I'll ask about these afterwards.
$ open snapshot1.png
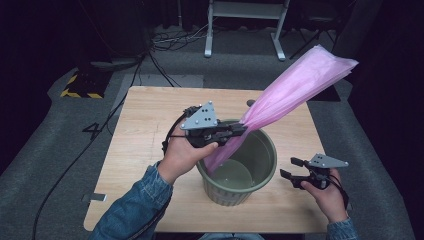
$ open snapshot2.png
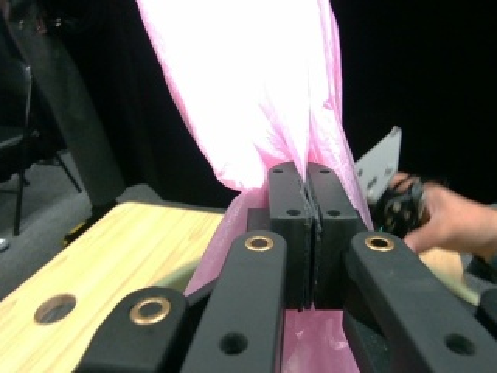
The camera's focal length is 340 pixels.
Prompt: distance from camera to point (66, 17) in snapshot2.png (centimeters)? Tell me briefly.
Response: The camera is 121.5 cm from point (66, 17) in snapshot2.png.

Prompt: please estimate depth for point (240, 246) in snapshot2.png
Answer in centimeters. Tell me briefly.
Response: 7.3 cm from the camera.

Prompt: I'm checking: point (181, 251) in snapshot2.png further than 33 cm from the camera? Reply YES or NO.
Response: YES.

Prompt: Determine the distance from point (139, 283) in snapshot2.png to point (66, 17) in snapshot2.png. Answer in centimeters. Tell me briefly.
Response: About 113.7 cm apart.

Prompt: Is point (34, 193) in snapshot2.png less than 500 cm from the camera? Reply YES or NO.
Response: YES.

